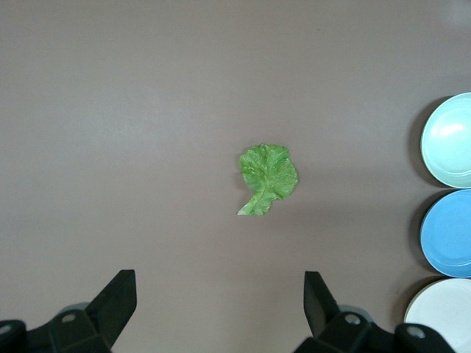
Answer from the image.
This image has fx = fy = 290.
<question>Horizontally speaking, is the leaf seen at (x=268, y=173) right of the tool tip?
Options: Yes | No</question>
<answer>Yes</answer>
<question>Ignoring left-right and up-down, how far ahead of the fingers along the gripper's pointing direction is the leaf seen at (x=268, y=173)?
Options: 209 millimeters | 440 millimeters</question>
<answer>440 millimeters</answer>
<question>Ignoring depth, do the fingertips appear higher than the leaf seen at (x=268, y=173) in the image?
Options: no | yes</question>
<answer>no</answer>
